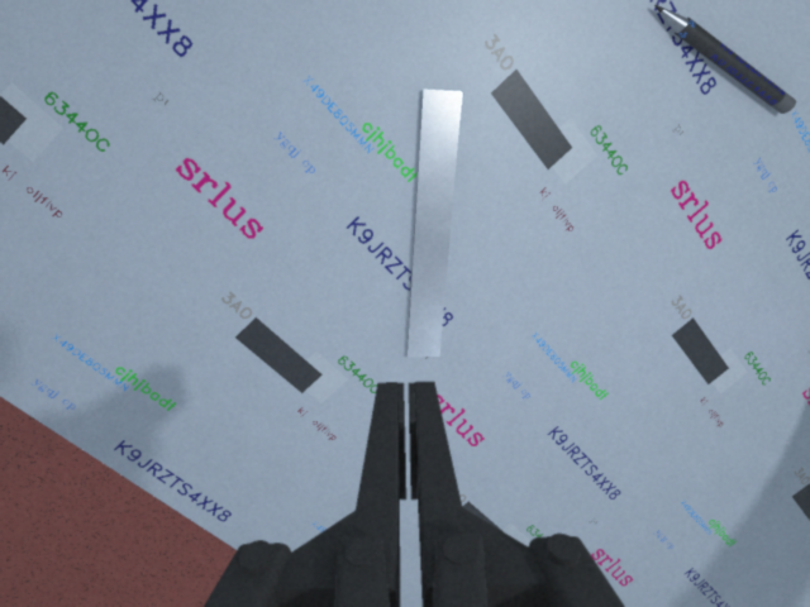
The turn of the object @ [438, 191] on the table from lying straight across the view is 87 degrees.
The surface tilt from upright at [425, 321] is 90 degrees.
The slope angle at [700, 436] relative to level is 0 degrees.
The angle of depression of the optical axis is 70 degrees.
